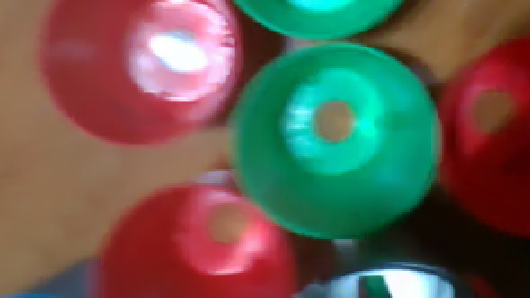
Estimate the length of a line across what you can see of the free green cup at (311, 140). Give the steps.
True size ≈ 7.9 cm
Endpoints: (234, 140), (437, 140)
Size in the image = 437 - 234 = 203 px
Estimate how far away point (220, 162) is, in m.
0.404
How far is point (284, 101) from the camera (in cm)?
39.6
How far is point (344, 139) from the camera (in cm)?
39.9
